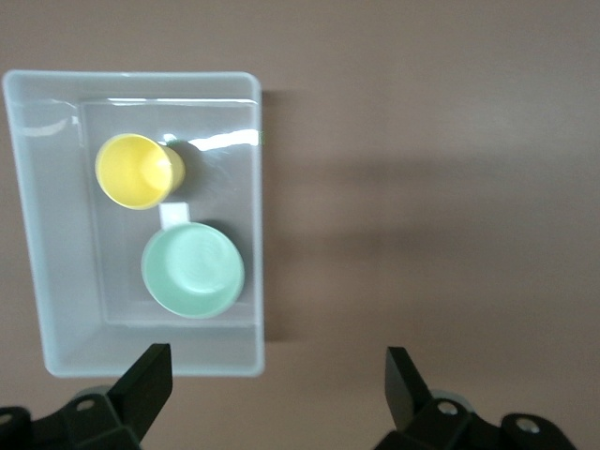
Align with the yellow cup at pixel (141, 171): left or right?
Left!
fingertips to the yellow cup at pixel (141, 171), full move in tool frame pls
18.9 centimeters to the left / 10.8 centimeters up / 29.0 centimeters forward.
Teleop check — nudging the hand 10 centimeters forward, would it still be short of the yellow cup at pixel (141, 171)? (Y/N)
Y.
